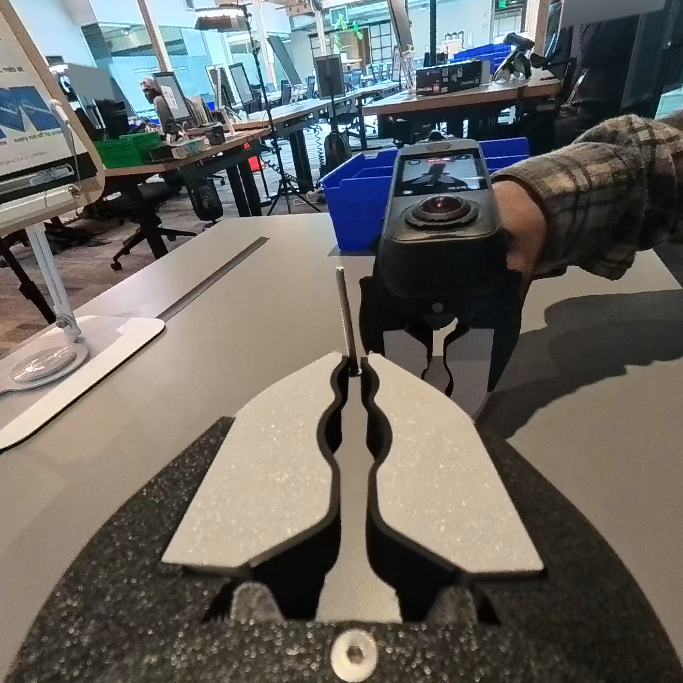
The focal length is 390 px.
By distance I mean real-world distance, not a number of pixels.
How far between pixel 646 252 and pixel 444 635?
0.586 m

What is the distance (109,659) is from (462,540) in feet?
0.179

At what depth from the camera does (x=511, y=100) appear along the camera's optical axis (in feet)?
5.285

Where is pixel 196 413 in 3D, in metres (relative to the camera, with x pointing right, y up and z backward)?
(-0.127, -0.067, -0.345)

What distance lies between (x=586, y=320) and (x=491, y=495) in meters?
0.372

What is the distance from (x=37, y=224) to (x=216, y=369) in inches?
9.36

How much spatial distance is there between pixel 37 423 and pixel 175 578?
39.4 cm

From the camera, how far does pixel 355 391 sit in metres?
0.336

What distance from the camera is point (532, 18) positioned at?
16.082 ft

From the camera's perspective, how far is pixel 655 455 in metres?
0.234

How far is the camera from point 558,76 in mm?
1682

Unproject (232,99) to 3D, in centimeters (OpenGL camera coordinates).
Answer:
(-98.3, 216.5, -392.7)

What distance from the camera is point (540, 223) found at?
0.844 ft

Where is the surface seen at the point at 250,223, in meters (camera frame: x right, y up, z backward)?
(-0.188, 0.240, -0.873)

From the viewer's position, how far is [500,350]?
22.6 cm

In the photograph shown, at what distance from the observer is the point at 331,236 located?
0.718 m

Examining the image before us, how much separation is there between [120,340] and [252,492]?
0.474 metres

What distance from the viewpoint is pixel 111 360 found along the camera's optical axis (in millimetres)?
441
